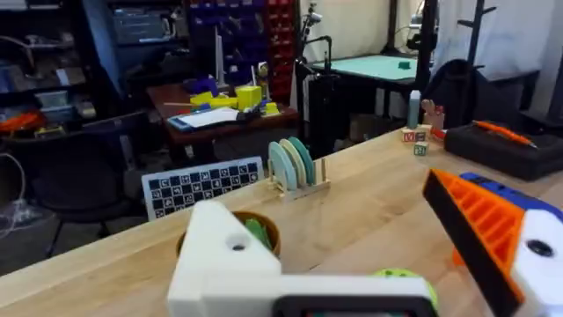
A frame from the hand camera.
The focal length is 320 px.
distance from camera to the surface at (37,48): 3.2 m.
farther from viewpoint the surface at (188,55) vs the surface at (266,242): The surface at (188,55).
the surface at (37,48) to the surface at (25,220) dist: 1.8 m.
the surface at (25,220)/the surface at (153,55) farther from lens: The surface at (153,55).
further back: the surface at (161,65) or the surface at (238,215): The surface at (161,65).
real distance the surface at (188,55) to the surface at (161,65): 0.3 m.
